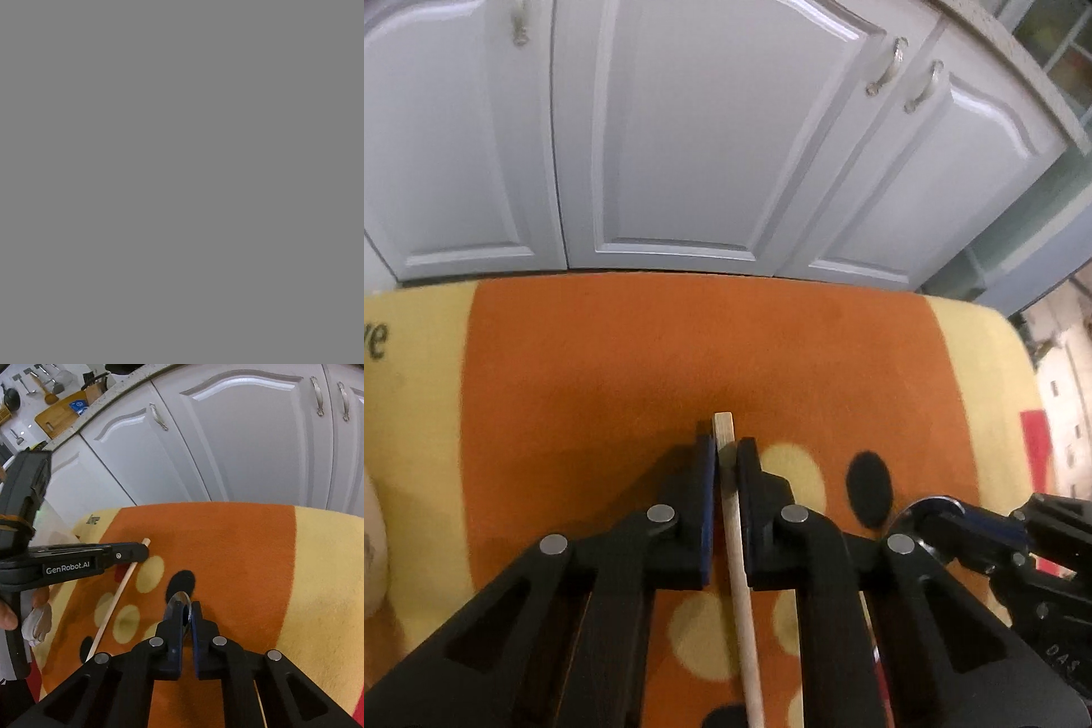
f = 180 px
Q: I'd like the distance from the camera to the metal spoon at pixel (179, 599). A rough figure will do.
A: 12 centimeters
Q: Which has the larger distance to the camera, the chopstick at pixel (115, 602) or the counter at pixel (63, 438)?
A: the counter
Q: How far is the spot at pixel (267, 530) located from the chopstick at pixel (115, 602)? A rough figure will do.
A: 17 centimeters
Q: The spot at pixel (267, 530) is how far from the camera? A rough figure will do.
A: 15 centimeters
